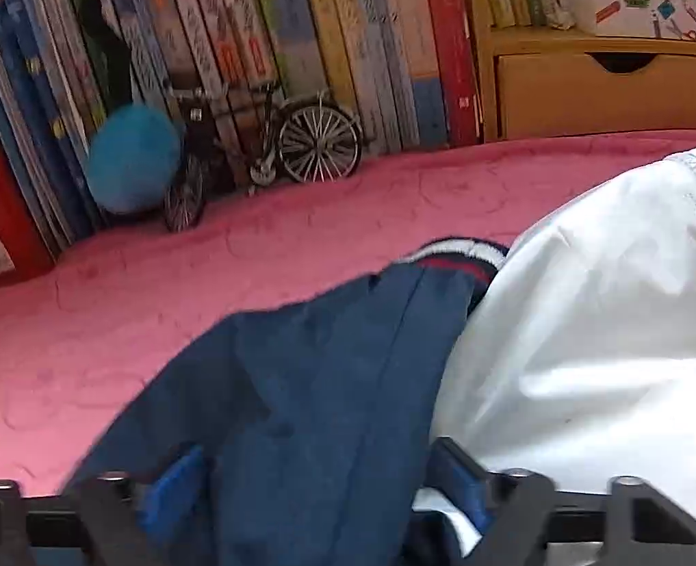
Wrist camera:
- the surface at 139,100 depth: 319 millimeters
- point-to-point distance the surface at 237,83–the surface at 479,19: 179 millimeters
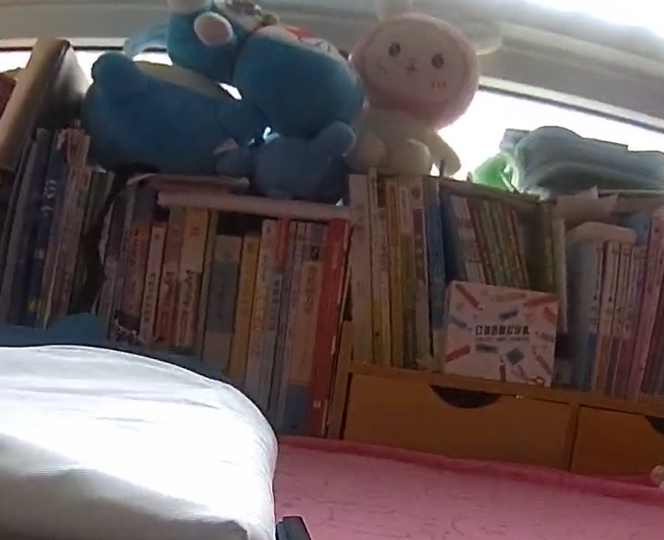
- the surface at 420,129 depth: 798 millimeters
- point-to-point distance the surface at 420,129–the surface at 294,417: 371 millimeters
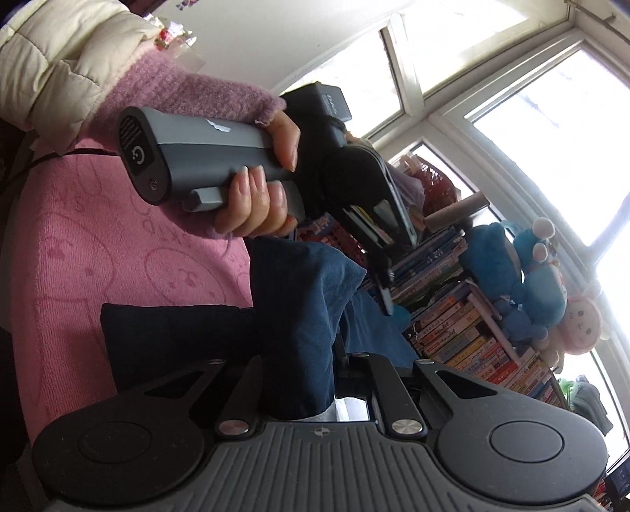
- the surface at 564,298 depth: 475 millimeters
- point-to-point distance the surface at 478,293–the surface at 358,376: 570 millimeters
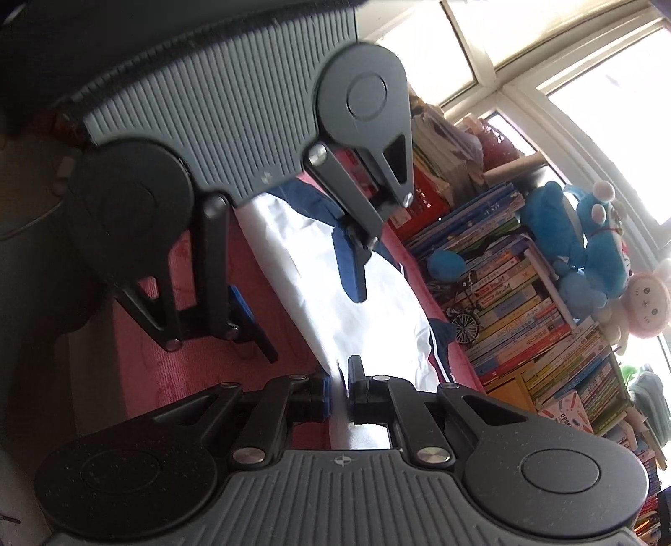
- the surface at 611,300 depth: 508 millimeters
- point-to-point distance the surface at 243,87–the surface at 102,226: 54 millimeters
